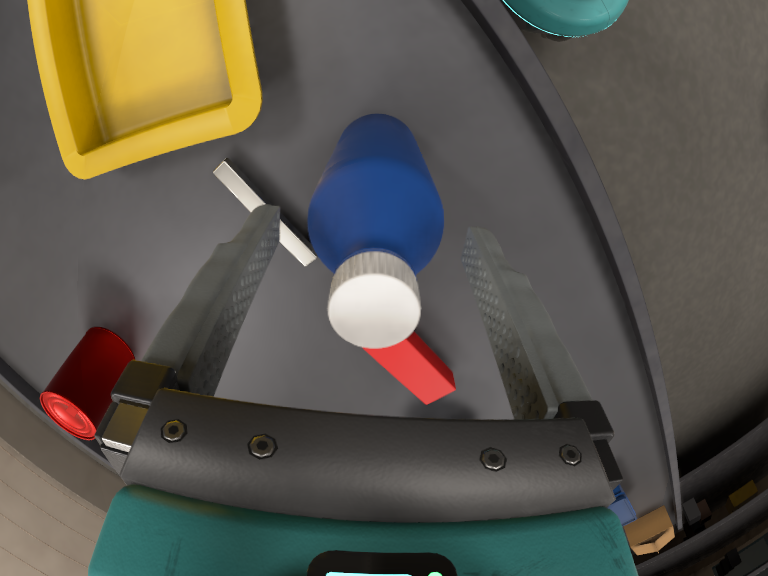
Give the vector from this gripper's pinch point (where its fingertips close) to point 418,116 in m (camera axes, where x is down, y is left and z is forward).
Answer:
(-0.125, -0.035, 0.149)

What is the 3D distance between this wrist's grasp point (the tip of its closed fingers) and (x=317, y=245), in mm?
32

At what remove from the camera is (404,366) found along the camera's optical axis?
0.432m

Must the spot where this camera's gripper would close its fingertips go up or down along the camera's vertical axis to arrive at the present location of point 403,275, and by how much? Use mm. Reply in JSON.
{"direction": "down", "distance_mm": 20}

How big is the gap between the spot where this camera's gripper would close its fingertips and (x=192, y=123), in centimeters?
20.7

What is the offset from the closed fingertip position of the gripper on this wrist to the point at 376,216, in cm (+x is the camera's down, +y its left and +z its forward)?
(-0.5, -0.2, -1.0)

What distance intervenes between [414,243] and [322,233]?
0.138ft

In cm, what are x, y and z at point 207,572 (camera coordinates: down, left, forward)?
(3.6, 2.2, 3.6)

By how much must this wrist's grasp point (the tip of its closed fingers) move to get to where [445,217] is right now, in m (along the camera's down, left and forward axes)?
(-0.044, -0.064, 0.202)

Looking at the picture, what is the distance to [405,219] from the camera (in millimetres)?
161

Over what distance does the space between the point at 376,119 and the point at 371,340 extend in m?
0.203

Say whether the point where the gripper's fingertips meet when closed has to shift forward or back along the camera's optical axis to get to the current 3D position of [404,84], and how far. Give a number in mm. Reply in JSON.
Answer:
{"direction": "forward", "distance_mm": 134}

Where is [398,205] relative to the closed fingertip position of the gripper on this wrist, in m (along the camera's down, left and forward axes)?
(-0.011, -0.011, -0.004)

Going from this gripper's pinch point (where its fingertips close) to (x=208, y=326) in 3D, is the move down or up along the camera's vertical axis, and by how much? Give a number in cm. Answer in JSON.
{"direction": "down", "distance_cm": 3.4}

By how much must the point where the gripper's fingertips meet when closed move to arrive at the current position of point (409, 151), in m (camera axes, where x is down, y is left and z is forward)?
(-0.052, -0.019, 0.042)

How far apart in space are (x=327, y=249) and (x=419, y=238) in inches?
1.60

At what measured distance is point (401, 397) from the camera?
0.508 meters

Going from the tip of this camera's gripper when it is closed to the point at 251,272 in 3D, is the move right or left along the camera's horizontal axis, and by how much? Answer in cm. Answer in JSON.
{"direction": "left", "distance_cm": 3.9}

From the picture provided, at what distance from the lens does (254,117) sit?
267mm

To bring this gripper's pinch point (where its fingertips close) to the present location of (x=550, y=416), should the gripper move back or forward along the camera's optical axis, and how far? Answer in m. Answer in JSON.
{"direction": "back", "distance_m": 0.083}
